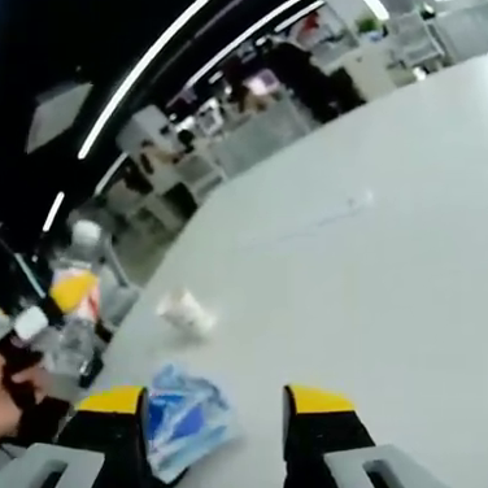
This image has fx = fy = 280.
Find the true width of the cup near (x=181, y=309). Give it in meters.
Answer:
Something like 0.056 m.
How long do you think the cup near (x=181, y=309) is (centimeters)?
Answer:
close to 10.2 cm
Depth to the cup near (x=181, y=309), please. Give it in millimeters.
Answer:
431 mm, roughly.
